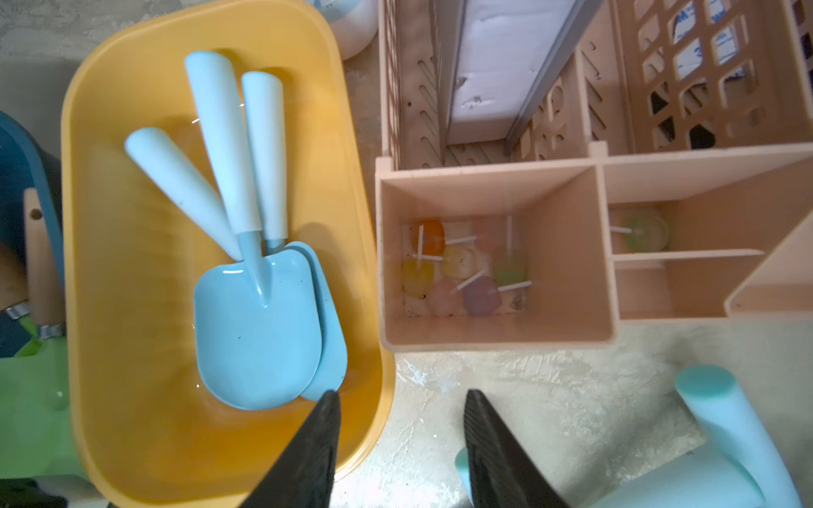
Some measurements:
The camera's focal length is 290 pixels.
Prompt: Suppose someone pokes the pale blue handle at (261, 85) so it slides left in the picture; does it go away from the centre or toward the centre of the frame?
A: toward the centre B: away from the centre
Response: B

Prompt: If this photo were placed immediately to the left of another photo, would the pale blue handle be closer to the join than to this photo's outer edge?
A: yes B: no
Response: B

